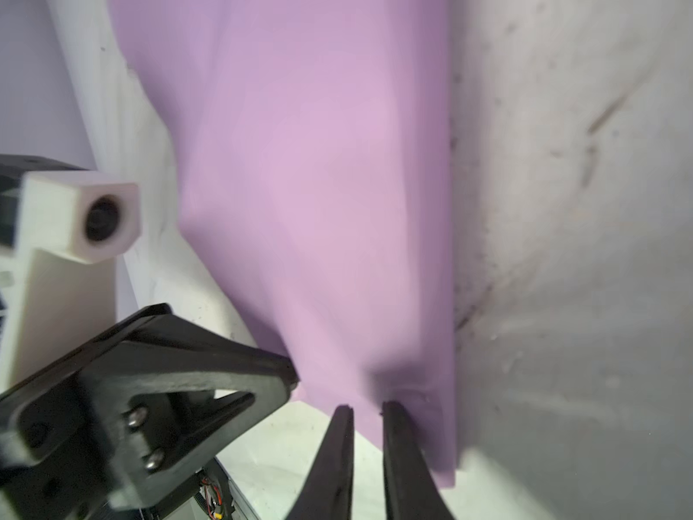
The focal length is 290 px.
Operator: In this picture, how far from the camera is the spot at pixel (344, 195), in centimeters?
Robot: In this image, the depth of the spot at pixel (344, 195) is roughly 7.4 centimeters.
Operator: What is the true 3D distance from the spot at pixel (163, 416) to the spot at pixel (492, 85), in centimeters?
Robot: The direct distance between the spot at pixel (163, 416) and the spot at pixel (492, 85) works out to 16.9 centimeters.
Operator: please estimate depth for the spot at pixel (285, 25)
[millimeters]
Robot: The spot at pixel (285, 25) has a depth from the camera of 67 millimeters.
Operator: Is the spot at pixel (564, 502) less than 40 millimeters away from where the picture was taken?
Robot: nope
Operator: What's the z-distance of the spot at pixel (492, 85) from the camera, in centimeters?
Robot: The z-distance from the camera to the spot at pixel (492, 85) is 5.8 centimeters.
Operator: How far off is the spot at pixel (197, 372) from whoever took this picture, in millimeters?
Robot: From where the picture was taken, the spot at pixel (197, 372) is about 126 millimeters away.
